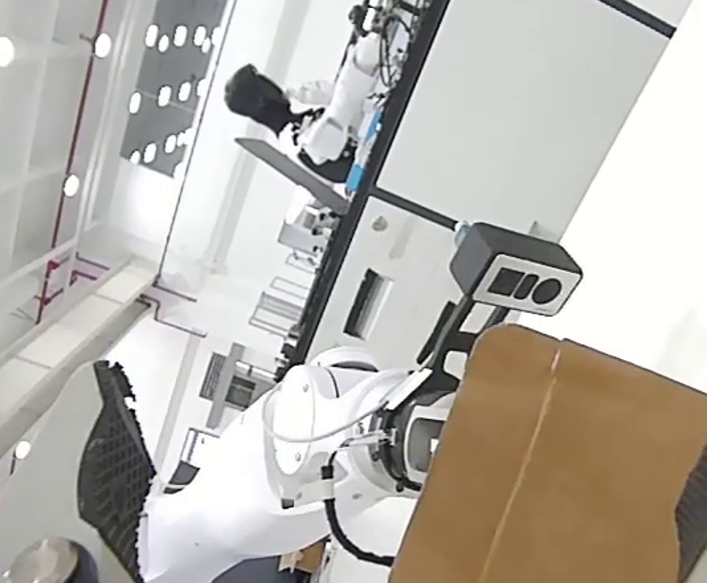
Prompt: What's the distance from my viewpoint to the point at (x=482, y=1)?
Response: 78.3cm

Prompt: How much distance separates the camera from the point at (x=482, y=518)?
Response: 14.0cm

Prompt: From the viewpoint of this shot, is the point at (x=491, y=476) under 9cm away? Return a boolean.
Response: False

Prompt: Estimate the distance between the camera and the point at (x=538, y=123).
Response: 83.1cm

